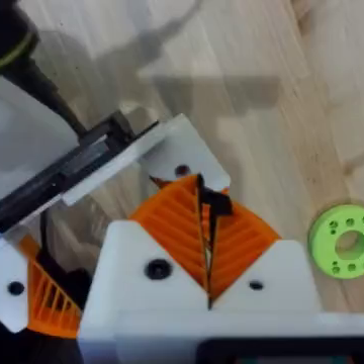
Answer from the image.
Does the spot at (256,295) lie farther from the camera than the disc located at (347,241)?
no
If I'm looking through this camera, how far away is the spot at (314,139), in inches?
15.9 inches
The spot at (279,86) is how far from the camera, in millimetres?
389 millimetres
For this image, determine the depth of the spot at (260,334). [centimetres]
10.4 centimetres
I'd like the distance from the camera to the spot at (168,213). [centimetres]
17.4 centimetres
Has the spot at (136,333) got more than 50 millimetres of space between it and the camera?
yes
